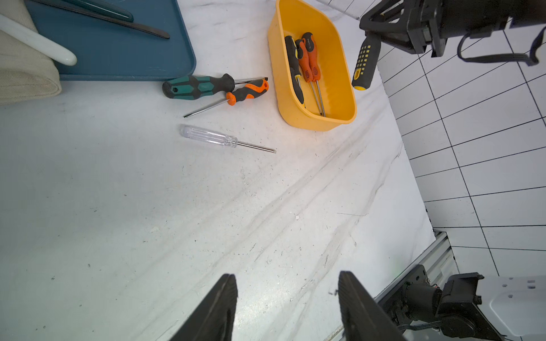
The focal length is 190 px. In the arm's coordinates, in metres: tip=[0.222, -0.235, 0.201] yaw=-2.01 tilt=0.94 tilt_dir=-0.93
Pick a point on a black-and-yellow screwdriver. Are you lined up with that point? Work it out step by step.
Black-and-yellow screwdriver: at (365, 64)
Going straight down, the gripper lands at: (203, 255)
Offset right in the picture ≈ 0.134 m
Offset up in the picture ≈ 0.215 m
Picture right, in the arm's axes = (cos(yaw), sin(yaw)) = (cos(-2.01), sin(-2.01)) = (-0.425, -0.905)
Picture up, in the arm's axes = (-sin(yaw), cos(yaw)) = (0.905, -0.425)
Move = offset right × picture right + offset up × picture up = 0.134 × (-0.425, -0.905) + 0.215 × (0.905, -0.425) = (0.138, -0.213) m
New position = tip + move = (0.222, -0.235) + (0.138, -0.213) = (0.360, -0.448) m
Distance to move = √(0.138² + (-0.213)²) = 0.254 m
Lined up (within 0.02 m)? 0.254 ≥ 0.02, so no
